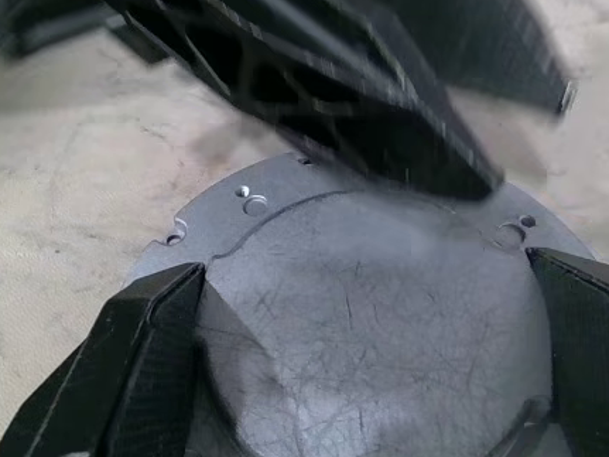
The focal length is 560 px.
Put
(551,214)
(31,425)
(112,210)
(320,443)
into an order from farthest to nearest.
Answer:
(112,210)
(551,214)
(320,443)
(31,425)

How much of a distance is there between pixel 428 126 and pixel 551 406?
50 millimetres

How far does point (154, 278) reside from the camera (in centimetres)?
9.7

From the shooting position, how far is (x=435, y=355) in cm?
9.4

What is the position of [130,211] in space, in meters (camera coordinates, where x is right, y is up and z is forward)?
(-0.049, 0.005, 0.157)

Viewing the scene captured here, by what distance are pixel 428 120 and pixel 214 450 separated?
62 mm

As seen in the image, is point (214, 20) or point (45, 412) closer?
point (45, 412)

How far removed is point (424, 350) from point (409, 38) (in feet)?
0.167

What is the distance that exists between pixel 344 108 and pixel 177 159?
3.56 inches

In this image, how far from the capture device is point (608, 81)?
178mm

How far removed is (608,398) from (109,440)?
64mm

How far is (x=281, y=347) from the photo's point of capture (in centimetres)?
9.7

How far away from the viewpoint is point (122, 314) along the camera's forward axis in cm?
7.9

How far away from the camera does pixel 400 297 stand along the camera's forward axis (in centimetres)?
10.1

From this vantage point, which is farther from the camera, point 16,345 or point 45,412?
point 16,345

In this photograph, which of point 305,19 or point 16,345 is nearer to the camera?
point 305,19

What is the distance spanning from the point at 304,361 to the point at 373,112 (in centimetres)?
4.3

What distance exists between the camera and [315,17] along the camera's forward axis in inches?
3.17

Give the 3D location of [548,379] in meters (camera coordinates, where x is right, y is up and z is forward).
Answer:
(0.041, -0.025, 0.092)

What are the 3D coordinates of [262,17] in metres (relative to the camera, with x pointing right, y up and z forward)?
(-0.006, 0.031, 0.083)

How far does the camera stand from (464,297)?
0.331 feet

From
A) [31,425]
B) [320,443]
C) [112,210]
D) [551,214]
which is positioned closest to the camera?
[31,425]

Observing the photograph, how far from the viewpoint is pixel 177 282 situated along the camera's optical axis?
3.70 inches
